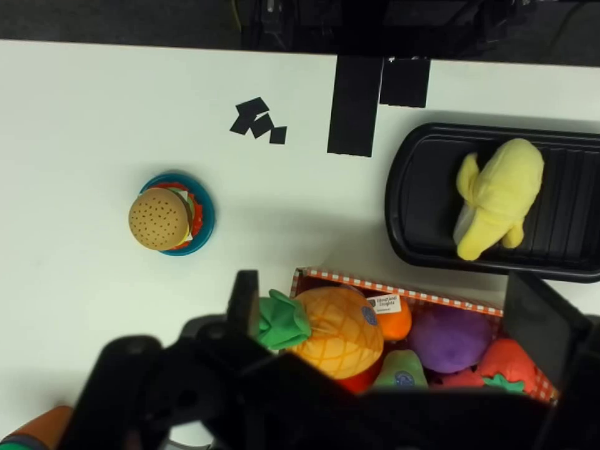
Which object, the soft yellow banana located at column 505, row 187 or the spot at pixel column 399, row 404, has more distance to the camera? soft yellow banana located at column 505, row 187
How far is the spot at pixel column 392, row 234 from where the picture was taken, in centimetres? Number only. 50.2
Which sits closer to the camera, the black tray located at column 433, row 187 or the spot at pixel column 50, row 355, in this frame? black tray located at column 433, row 187
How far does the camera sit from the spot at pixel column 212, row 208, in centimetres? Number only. 54.2
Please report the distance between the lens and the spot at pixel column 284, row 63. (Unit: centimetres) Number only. 51.4
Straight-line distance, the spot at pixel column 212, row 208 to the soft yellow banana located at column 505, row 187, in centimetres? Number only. 31.8
